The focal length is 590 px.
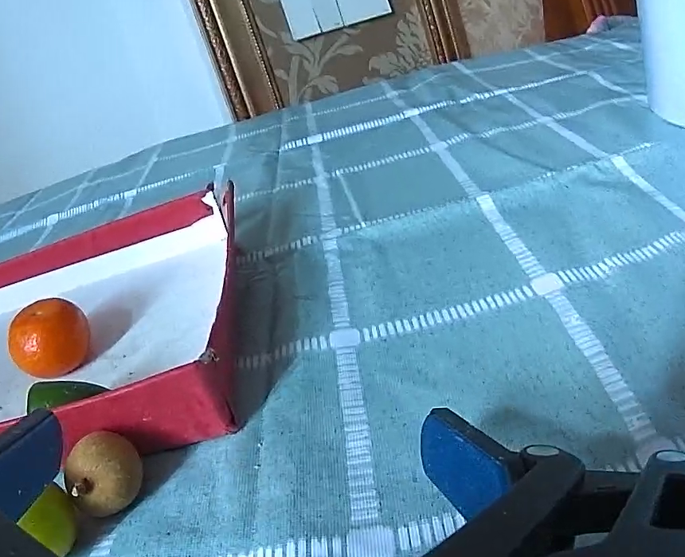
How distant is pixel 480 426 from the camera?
18.8cm

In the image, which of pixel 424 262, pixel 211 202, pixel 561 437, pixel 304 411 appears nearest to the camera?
pixel 561 437

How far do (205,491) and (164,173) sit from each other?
0.435 m

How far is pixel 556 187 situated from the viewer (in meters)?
0.323

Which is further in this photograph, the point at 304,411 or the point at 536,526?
the point at 304,411

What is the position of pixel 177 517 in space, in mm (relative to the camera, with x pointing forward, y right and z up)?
(181, -53, -80)

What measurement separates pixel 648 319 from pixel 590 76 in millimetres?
375

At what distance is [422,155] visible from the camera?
419mm

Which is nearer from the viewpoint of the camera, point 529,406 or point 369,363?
point 529,406

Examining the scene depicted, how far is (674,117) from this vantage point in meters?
0.359

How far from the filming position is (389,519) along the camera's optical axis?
165 millimetres

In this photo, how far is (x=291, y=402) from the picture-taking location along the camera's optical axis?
22.1cm

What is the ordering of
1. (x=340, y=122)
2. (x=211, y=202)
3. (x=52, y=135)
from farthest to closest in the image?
(x=52, y=135), (x=340, y=122), (x=211, y=202)

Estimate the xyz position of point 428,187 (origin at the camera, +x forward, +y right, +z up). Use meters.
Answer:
(0.368, 0.054, 0.056)

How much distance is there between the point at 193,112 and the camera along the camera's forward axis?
37.15 inches

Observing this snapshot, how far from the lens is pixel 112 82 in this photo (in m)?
0.881

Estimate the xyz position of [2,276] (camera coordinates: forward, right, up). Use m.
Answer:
(0.357, -0.229, 0.001)

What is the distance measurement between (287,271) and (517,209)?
0.422 feet

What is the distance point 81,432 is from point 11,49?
0.857 metres

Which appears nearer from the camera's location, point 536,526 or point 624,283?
point 536,526

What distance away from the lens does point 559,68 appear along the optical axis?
21.43 inches

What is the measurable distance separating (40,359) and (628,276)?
0.273 meters

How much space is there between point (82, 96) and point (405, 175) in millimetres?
699
